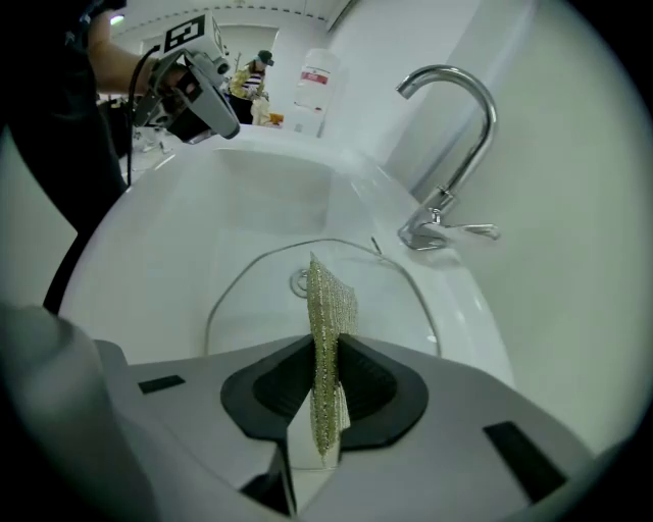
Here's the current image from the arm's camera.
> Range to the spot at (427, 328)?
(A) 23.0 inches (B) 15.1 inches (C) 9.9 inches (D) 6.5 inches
D
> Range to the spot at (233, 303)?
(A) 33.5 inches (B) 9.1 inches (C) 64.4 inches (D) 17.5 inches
B
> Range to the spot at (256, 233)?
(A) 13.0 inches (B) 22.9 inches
A
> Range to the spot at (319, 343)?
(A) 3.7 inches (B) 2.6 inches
A
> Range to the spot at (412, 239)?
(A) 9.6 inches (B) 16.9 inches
A
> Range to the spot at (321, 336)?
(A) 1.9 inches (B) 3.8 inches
B
